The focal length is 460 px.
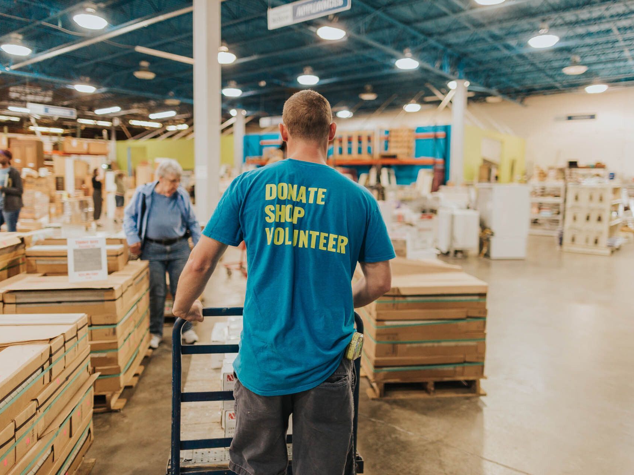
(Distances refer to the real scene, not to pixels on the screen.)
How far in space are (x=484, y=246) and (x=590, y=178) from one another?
12.2 ft

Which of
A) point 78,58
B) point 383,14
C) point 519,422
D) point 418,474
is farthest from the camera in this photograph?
point 78,58

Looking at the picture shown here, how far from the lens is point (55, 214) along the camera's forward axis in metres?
14.6

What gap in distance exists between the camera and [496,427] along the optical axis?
3348 millimetres

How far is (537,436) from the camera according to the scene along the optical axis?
3.23m

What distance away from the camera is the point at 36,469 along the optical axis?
6.69 feet

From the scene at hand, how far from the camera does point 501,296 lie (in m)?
7.16

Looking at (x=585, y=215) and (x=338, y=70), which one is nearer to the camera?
(x=585, y=215)

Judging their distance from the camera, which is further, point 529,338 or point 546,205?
point 546,205

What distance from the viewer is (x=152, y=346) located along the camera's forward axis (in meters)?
4.69

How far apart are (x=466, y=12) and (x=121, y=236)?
9741 millimetres

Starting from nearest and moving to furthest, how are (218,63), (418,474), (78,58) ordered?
(418,474) → (218,63) → (78,58)

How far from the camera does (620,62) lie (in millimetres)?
15268

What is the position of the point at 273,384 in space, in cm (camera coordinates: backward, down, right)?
(-154, 49, -15)

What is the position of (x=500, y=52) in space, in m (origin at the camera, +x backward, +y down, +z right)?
(-14.28, -5.79, 5.77)

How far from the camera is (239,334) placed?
3.02m

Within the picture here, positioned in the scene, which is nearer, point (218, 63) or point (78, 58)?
point (218, 63)

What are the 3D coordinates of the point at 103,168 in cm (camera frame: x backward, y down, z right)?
(-1944, -291, -899)

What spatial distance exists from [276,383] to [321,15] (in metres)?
5.54

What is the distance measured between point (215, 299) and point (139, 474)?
3907mm

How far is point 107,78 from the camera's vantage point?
17841 mm

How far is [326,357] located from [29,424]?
1.38 m

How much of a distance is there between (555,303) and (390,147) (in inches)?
354
